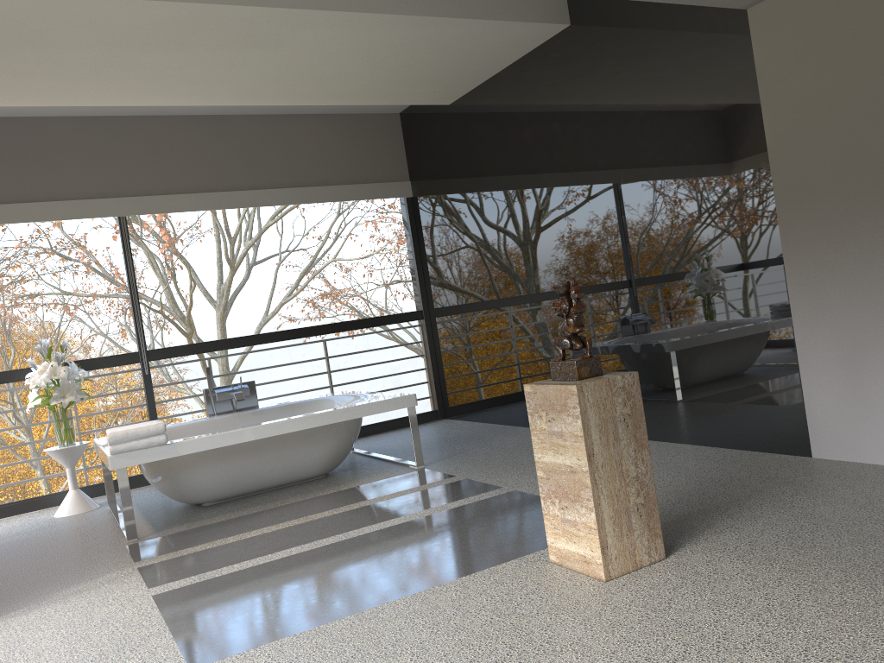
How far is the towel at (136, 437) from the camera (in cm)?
450.6
